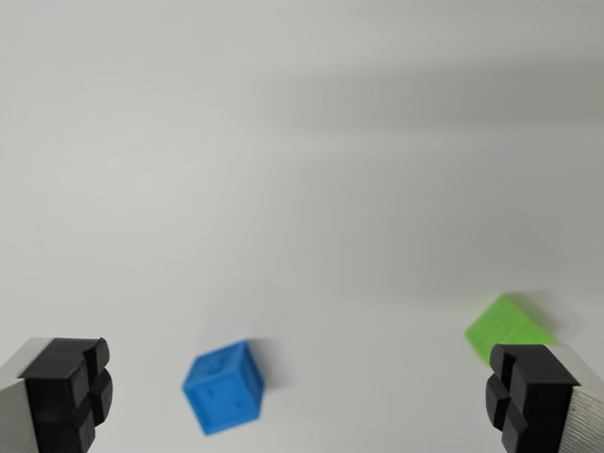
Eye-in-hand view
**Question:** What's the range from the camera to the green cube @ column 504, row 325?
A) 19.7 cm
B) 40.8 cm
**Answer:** B)

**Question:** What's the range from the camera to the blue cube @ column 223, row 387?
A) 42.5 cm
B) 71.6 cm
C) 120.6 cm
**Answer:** A)

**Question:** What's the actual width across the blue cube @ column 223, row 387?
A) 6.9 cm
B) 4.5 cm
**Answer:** A)

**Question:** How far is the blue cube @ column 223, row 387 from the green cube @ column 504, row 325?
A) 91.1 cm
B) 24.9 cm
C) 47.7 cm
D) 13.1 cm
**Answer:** B)

